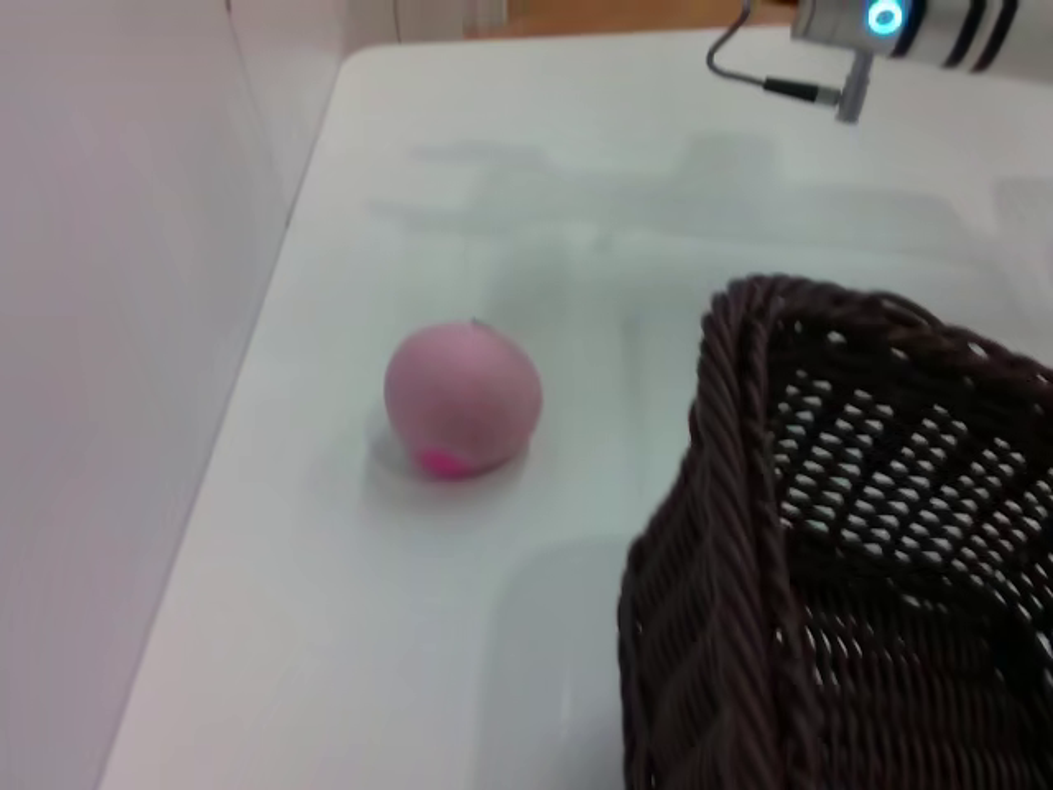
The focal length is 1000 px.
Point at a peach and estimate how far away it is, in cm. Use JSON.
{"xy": [463, 400], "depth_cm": 45.7}
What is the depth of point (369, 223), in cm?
66.5
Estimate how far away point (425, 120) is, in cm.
75.0
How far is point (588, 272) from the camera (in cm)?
61.8
